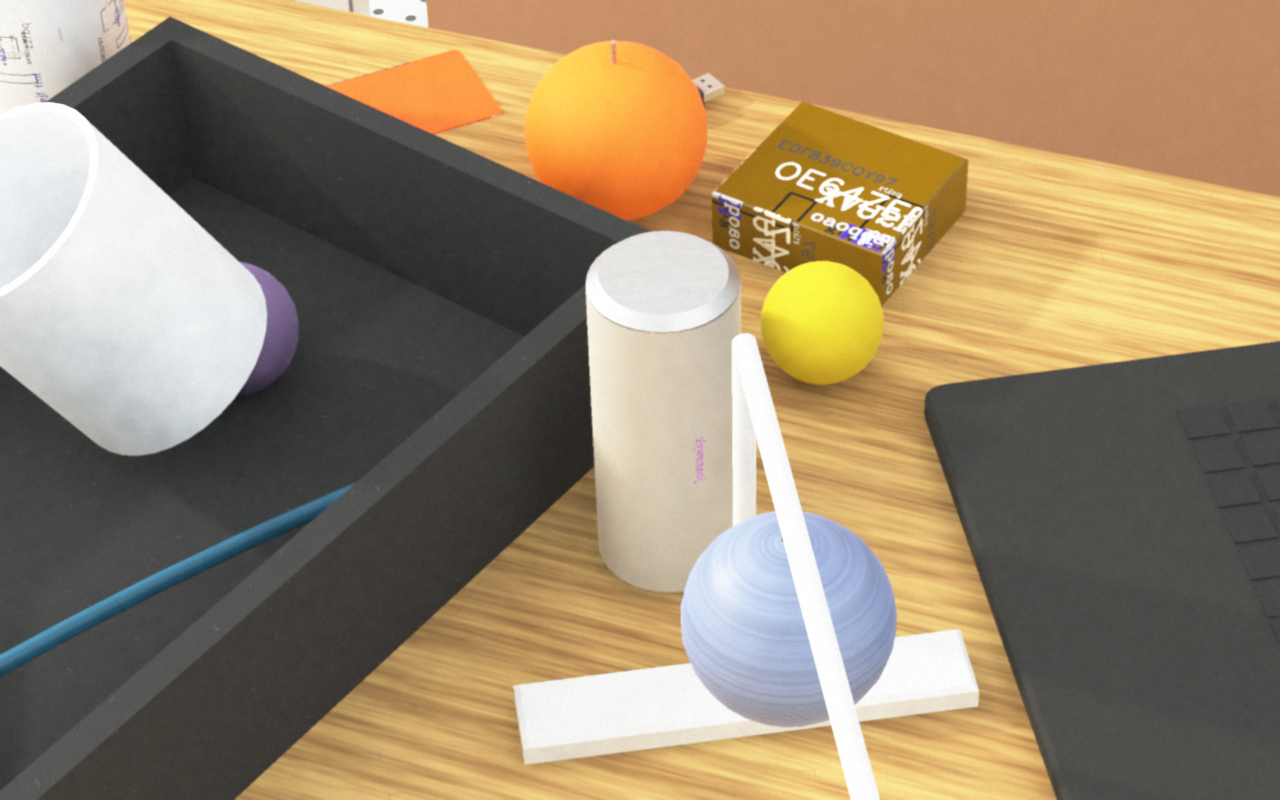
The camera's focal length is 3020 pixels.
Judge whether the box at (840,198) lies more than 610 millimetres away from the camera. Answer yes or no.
Yes.
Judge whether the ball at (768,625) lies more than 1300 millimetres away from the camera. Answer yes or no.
No.
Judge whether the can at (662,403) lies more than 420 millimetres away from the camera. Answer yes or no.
Yes.
